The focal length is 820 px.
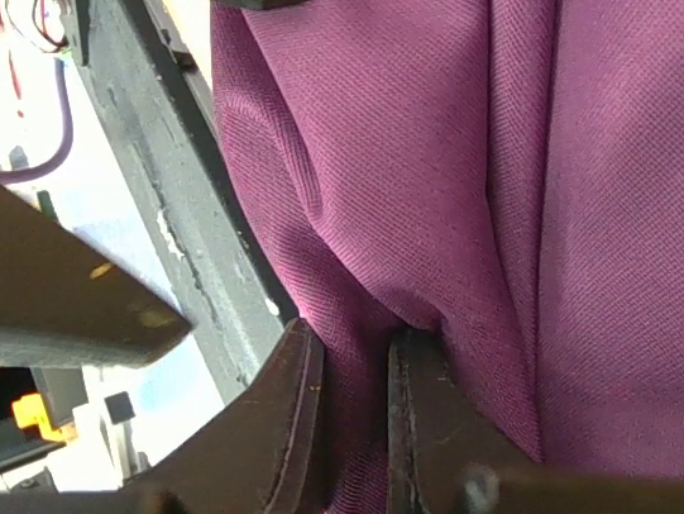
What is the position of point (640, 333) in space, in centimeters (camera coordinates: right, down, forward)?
(4.1, 1.0, 11.1)

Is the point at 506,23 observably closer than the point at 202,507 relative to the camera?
No

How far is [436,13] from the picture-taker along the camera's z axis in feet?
0.37

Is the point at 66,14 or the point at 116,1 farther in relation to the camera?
the point at 66,14

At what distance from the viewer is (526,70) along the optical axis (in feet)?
0.37

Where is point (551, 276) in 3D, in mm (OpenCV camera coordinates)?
(32, 3, 123)

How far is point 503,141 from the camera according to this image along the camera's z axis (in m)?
0.12

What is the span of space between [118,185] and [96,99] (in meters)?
0.06

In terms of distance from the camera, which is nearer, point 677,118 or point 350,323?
point 677,118

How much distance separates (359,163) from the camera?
4.60 inches

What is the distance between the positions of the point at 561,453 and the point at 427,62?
67 millimetres

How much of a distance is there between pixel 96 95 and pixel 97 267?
304 millimetres

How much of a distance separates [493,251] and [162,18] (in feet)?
0.83

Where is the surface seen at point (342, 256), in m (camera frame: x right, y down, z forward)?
(0.000, 0.000, 0.123)

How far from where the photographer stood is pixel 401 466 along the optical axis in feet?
0.27

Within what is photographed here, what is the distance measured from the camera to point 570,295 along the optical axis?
0.392ft

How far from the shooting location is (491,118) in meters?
0.12

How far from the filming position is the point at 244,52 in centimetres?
12.9

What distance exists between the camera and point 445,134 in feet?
0.38

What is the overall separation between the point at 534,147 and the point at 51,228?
0.292 ft

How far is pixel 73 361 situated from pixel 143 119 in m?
0.25

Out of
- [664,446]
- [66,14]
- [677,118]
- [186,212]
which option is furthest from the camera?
[66,14]

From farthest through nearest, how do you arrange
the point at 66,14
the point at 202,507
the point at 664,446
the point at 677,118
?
the point at 66,14 → the point at 664,446 → the point at 677,118 → the point at 202,507
